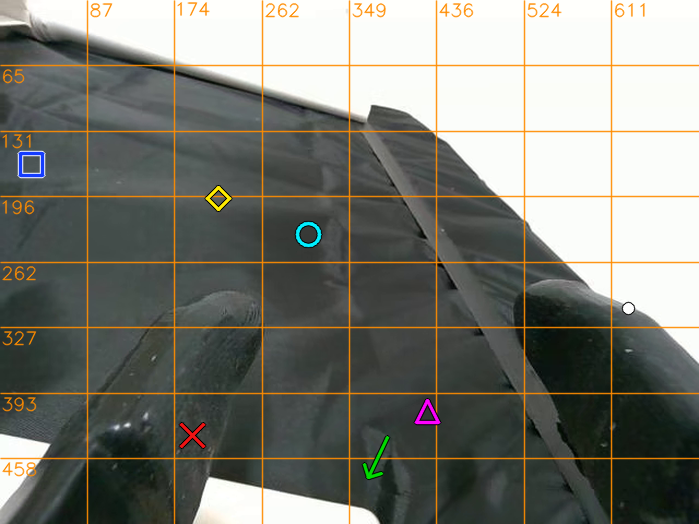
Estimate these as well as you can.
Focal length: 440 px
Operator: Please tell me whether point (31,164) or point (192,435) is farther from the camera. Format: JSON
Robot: {"answer": "point (31,164)"}
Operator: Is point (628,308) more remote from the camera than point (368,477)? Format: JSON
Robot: {"answer": false}
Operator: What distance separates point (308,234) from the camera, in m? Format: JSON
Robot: {"answer_m": 0.28}
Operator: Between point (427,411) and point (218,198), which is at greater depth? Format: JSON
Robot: {"answer": "point (218,198)"}
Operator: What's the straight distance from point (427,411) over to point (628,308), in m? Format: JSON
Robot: {"answer_m": 0.13}
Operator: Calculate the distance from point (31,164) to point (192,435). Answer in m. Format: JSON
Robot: {"answer_m": 0.24}
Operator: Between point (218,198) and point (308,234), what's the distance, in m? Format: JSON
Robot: {"answer_m": 0.06}
